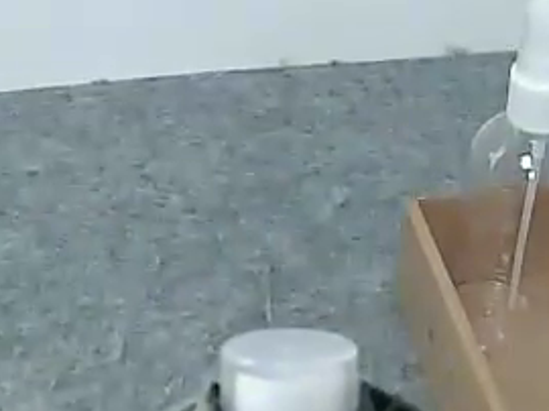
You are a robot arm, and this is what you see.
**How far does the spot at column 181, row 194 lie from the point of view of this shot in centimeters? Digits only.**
48.8

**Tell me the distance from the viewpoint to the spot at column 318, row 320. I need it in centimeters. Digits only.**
43.2

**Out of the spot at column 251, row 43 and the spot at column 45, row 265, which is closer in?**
spot at column 45, row 265

